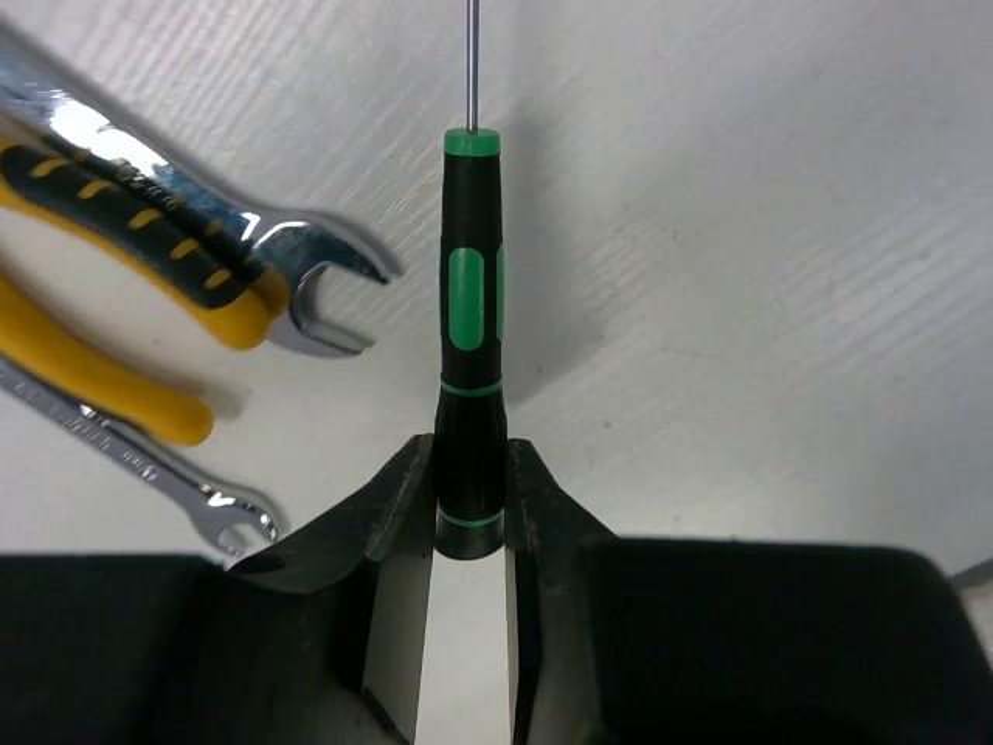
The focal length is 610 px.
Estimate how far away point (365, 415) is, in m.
0.162
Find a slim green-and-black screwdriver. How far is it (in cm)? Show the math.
Location: (470, 426)
Edges: (442, 278), (504, 280)
Size in the image = √((504 - 442)² + (280 - 278)²) = 62 px
Real size ≈ 1.2 cm
Depth = focal length × real size / size in the image = 610 × 1.2 / 62 = 11.8 cm
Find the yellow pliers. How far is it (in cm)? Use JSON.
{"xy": [42, 185], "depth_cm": 11.7}
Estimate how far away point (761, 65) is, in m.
0.116
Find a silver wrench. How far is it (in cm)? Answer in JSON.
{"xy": [219, 505], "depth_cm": 18.0}
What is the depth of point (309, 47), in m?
0.116
